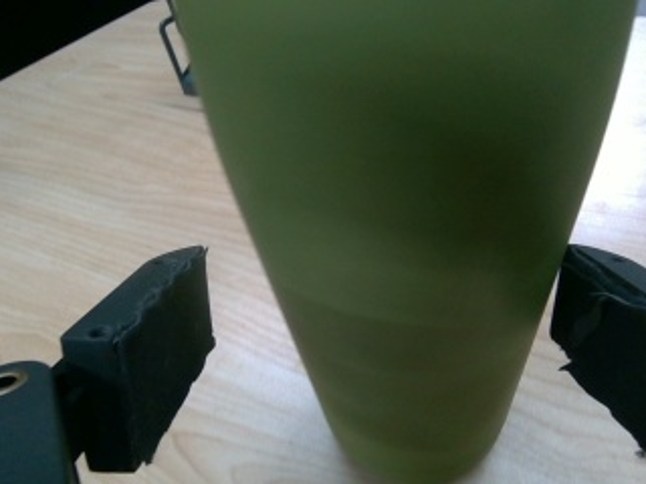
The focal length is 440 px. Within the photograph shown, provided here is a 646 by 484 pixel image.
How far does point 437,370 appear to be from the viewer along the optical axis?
0.332 ft

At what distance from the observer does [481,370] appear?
0.092 meters

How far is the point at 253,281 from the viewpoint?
0.239 metres

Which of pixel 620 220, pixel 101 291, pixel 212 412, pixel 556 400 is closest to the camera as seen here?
pixel 556 400

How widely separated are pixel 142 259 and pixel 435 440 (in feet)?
0.658

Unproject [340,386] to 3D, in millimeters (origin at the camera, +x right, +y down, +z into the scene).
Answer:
(5, 39, 119)

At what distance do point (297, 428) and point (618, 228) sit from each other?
190 mm

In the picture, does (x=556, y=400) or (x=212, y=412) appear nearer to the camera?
(x=556, y=400)

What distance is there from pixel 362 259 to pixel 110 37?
0.614 m

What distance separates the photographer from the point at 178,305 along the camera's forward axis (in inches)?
3.27

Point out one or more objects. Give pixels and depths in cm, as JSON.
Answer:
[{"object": "bottle", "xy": [410, 251], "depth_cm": 6.2}]

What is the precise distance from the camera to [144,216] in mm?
293

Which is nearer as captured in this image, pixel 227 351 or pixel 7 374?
pixel 7 374

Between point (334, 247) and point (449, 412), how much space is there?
7.0cm

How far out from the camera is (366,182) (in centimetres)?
6.1

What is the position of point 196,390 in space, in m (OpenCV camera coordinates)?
(-0.056, 0.067, 0.199)

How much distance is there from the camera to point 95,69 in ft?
1.585

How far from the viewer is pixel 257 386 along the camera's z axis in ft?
0.642
